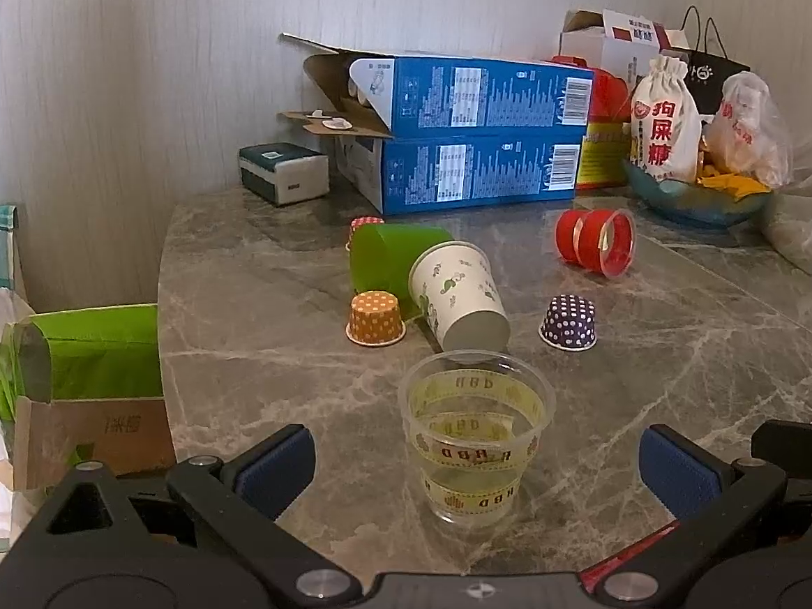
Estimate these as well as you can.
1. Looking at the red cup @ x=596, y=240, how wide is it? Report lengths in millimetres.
Roughly 89 millimetres
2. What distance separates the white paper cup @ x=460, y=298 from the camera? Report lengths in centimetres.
Roughly 38.2 centimetres
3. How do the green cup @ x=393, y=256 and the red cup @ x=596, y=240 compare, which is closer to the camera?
The green cup
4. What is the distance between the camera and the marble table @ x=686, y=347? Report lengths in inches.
Roughly 17.5 inches
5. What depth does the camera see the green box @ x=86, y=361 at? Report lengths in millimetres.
Roughly 397 millimetres
